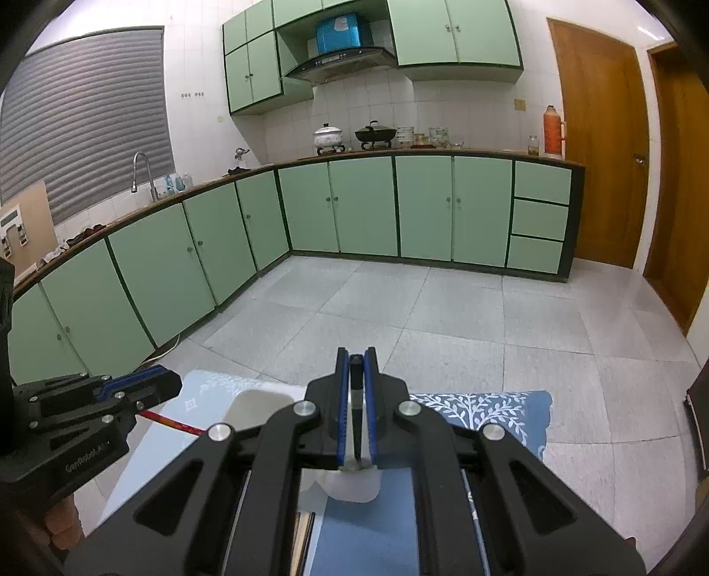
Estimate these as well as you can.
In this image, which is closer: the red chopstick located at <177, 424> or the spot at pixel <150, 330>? red chopstick located at <177, 424>
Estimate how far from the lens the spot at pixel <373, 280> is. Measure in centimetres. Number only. 174.3
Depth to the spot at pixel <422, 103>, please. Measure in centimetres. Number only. 168.1
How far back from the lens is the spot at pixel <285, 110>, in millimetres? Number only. 2128
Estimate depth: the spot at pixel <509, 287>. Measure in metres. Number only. 1.478
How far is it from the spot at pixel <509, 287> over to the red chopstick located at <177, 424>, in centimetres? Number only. 171.1
